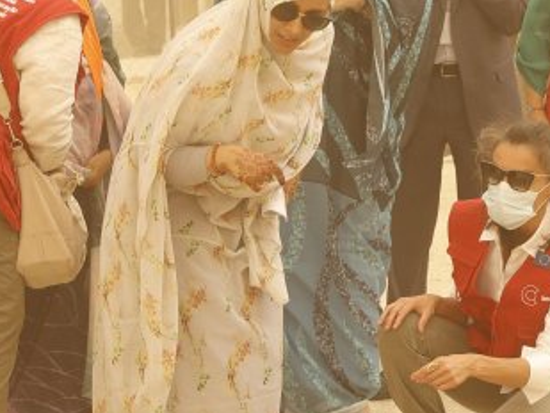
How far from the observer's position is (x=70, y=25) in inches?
215

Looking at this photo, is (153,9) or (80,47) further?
(153,9)

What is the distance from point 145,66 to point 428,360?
410 inches

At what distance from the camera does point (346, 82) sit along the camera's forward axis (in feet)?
21.3

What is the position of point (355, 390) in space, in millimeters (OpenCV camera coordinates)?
(247, 569, 6552)

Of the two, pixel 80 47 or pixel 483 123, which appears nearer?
pixel 80 47

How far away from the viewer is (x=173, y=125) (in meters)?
5.32

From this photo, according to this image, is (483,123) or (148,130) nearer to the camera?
(148,130)

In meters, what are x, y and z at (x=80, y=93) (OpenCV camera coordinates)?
(-0.55, -0.32, 6.04)

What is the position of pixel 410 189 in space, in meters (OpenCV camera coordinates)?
(0.45, -0.06, 7.06)

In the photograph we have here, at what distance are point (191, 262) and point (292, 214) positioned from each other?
1155 millimetres

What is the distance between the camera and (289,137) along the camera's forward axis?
5493 mm

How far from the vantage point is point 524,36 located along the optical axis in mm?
6264

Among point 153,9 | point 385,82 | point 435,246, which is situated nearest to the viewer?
point 385,82

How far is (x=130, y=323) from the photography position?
539 cm

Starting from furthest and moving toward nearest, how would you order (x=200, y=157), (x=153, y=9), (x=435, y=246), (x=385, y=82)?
1. (x=153, y=9)
2. (x=435, y=246)
3. (x=385, y=82)
4. (x=200, y=157)

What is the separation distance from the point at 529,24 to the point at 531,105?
0.27 meters

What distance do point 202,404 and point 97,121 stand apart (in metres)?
1.07

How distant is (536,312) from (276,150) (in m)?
0.79

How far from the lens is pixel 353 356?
258 inches

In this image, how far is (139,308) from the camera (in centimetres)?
537

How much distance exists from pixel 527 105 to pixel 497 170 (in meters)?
1.19

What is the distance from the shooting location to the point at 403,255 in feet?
23.4
